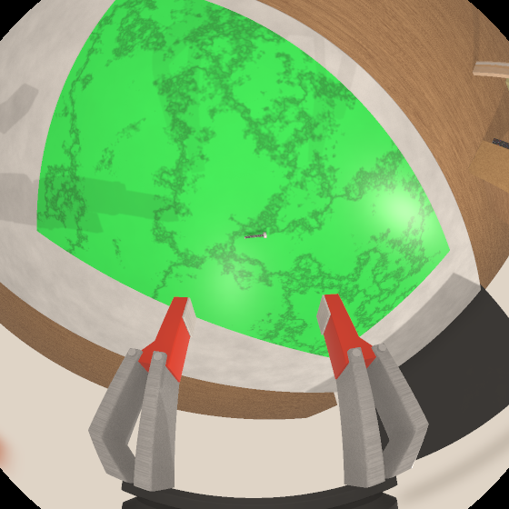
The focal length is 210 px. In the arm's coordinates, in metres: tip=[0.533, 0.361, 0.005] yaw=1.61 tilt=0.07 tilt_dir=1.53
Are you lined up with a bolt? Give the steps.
Bolt: pixel (256, 235)
Spot straight below the gripper: (248, 239)
Gap right in the picture ≈ 0.007 m
Gap up in the picture ≈ 0.005 m
Picture right, in the arm's axes = (cos(yaw), sin(yaw)) = (cos(1.61), sin(1.61)) = (-0.039, 0.999)
Picture up, in the arm's axes = (-sin(yaw), cos(yaw)) = (-0.999, -0.039)
Move = gap right · picture right + gap up · picture up = 0.007 · (-0.039, 0.999) + 0.005 · (-0.999, -0.039) = (-0.005, 0.007) m
New position = tip + move = (0.533, 0.361) + (-0.005, 0.007) = (0.528, 0.368) m
Distance to move = √((-0.005)² + 0.007²) = 0.009 m
Lined up (within 0.02 m)? 0.009 < 0.02, so yes
